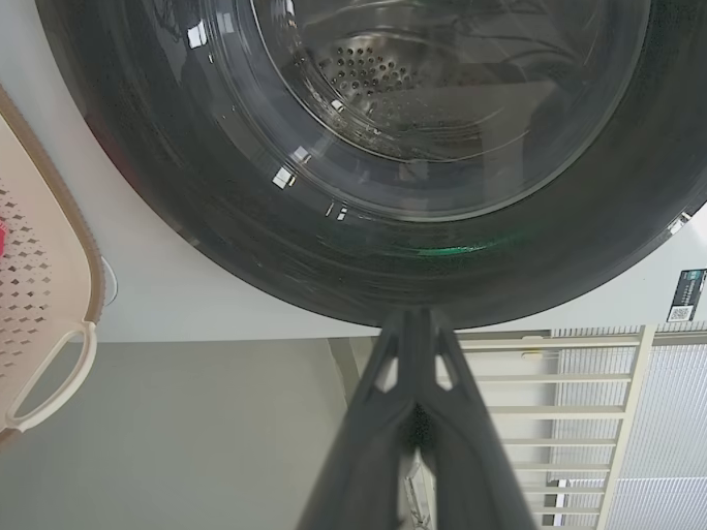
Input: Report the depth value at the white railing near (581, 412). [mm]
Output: 1538 mm
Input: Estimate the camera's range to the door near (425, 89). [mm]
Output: 391 mm
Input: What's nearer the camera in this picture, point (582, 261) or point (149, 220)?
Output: Point (582, 261)
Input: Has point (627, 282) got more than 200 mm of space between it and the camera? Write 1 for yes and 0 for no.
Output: 1
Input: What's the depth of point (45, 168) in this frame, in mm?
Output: 447 mm
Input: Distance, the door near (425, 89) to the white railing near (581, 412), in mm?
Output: 1462 mm
